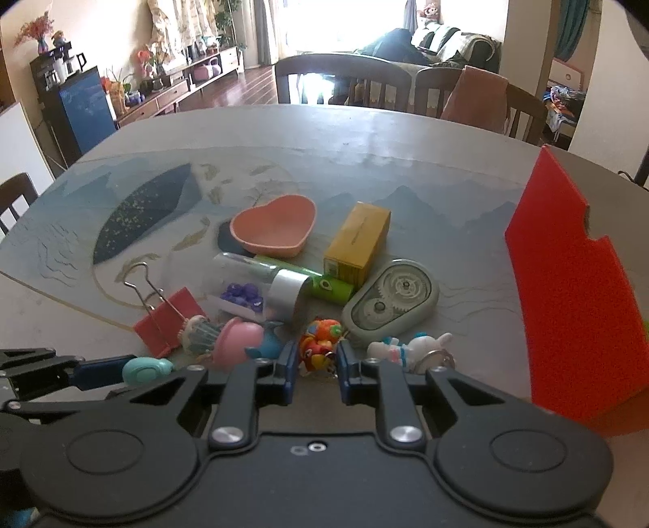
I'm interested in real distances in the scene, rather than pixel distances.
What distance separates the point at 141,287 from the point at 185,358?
0.090 m

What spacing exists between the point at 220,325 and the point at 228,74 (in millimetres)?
4476

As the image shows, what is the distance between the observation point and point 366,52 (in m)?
1.625

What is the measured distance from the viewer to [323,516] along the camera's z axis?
3.7cm

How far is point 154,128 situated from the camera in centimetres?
48.5

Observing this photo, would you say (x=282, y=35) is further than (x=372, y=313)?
Yes

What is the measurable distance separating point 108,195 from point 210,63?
3.721 metres

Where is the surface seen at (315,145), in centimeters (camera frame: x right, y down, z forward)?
(-0.3, -17.6, 37.8)

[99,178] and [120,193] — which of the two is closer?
[120,193]

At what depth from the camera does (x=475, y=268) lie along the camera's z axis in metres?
0.237

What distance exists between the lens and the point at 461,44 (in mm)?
1321

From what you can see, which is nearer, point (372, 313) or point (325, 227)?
point (372, 313)

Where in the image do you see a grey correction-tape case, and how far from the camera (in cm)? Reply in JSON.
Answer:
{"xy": [392, 305], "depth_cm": 20.1}

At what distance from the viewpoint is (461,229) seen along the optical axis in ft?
0.881

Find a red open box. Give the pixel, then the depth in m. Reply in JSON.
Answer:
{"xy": [568, 293], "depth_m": 0.143}

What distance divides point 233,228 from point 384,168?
196mm

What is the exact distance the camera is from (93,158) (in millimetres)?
443

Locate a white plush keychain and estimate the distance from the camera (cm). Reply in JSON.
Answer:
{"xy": [410, 349], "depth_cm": 17.5}

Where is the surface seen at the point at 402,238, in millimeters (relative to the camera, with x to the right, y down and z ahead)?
(75, -35, 262)

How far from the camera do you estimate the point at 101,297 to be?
0.230 metres
